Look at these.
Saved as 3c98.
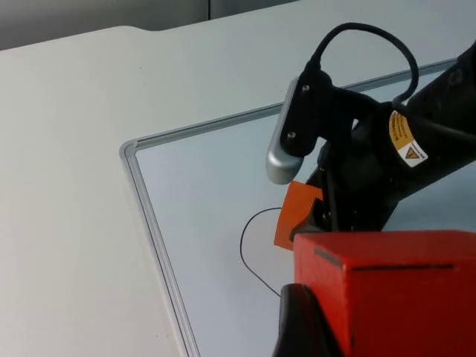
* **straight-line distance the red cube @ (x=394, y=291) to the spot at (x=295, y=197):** 334mm.
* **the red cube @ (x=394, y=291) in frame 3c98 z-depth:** 89mm.
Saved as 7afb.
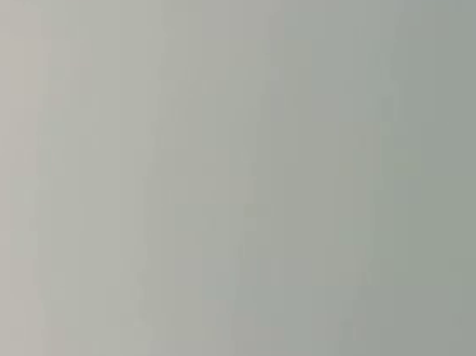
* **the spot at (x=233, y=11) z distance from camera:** 663mm.
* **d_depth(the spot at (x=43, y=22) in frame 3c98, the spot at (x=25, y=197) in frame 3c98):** 171mm.
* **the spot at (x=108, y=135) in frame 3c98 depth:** 565mm.
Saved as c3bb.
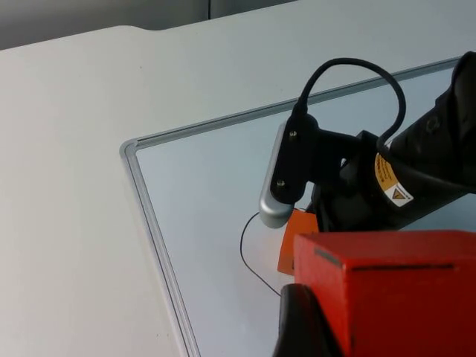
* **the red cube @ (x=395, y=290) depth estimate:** 89mm.
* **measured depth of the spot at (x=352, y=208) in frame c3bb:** 345mm.
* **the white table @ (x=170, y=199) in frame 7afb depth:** 544mm.
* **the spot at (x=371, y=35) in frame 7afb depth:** 635mm.
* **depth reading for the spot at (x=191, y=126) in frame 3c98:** 574mm.
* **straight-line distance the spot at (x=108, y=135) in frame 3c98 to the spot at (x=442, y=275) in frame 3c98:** 523mm.
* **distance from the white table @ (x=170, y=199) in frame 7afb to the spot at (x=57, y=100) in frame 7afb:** 109mm.
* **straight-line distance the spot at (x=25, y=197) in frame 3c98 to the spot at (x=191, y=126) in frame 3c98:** 207mm.
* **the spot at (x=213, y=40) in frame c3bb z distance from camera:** 674mm.
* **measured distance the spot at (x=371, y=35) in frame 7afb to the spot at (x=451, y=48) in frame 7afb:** 50mm.
